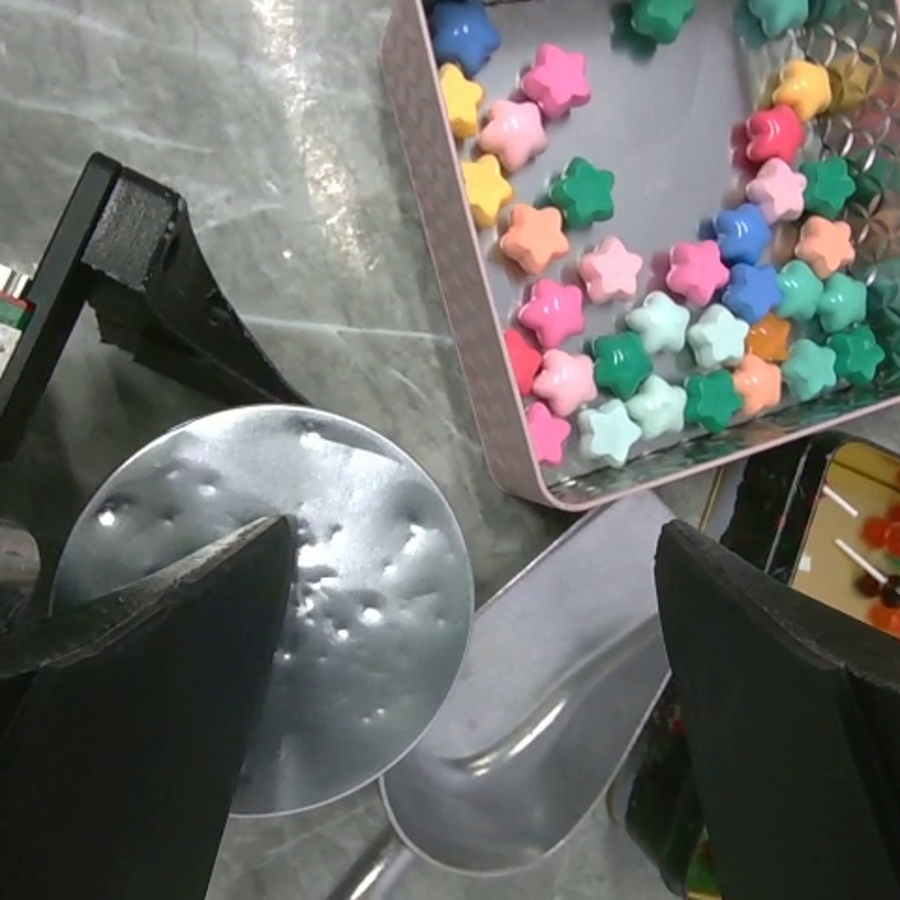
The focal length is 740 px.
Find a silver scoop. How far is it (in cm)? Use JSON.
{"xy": [529, 739], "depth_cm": 27.9}
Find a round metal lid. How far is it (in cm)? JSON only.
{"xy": [368, 660], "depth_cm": 16.2}
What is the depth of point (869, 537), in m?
0.313
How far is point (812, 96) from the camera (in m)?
0.277
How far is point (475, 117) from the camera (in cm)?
23.7
